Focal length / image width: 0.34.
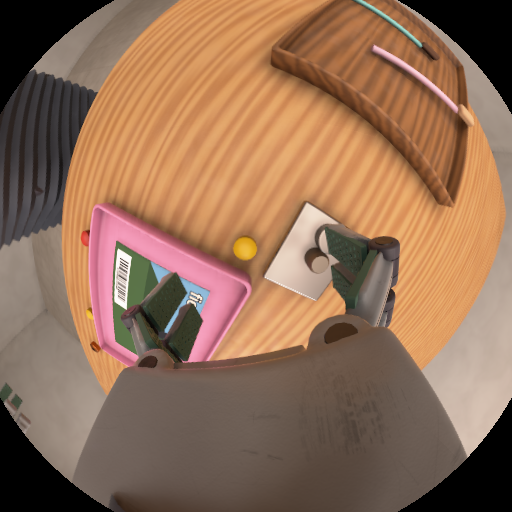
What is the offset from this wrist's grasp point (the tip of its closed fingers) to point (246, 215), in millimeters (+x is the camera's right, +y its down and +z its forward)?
(-12, -67, 79)

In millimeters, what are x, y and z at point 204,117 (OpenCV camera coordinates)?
(-63, -170, 163)

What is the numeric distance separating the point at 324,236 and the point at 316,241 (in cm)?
1.2

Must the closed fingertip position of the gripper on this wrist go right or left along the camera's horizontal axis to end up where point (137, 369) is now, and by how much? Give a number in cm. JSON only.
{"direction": "left", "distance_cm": 3.6}

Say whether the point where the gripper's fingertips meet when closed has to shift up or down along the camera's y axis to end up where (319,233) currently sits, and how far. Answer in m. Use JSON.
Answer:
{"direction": "up", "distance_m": 0.043}

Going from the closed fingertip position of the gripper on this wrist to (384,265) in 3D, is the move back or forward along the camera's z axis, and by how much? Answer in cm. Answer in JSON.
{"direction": "back", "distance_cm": 6.9}

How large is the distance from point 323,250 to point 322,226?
0.03 m

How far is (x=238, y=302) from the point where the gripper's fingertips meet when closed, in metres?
0.12

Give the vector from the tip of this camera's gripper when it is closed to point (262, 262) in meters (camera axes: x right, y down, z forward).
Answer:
(0.008, -0.010, 0.100)

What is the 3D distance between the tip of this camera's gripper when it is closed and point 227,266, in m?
0.09

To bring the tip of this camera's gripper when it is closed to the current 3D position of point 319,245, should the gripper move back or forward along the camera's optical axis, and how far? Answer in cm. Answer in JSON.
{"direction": "forward", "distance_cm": 6.1}

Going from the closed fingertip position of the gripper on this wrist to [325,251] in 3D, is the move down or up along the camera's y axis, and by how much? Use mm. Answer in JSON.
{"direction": "up", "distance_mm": 23}

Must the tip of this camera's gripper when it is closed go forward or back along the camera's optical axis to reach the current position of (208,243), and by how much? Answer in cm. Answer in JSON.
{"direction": "forward", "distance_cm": 9.2}

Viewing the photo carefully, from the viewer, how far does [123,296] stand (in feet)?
0.80

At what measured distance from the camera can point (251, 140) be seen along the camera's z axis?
0.17 metres

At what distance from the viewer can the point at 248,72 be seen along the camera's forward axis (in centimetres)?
13.8

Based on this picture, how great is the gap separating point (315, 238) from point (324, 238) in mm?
14

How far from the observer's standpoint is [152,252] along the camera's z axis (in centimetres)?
21.9

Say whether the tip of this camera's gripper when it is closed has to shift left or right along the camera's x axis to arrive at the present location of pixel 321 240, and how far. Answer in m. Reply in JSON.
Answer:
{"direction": "right", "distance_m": 0.072}

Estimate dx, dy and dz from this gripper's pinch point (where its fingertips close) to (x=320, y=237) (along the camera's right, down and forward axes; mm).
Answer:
(71, -39, 57)
